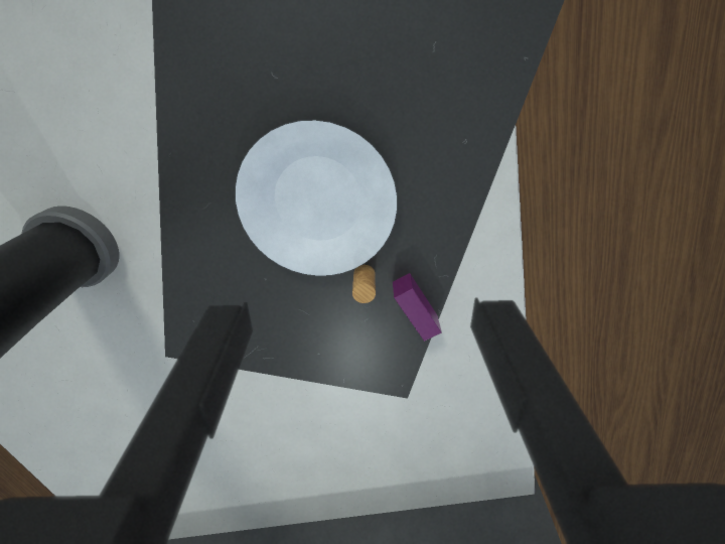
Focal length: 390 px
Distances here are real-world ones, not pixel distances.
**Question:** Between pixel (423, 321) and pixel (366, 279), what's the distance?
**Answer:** 3 inches

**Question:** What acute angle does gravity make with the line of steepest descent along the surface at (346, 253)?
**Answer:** 64 degrees

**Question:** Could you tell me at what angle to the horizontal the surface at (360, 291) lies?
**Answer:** 1 degree

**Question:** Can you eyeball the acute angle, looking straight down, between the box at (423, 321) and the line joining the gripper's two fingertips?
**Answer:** 59 degrees

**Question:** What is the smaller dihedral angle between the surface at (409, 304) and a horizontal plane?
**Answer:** 0 degrees

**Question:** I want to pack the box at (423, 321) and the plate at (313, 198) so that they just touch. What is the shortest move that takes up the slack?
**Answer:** 2 inches

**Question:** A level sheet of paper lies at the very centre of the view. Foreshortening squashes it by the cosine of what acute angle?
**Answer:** 29 degrees

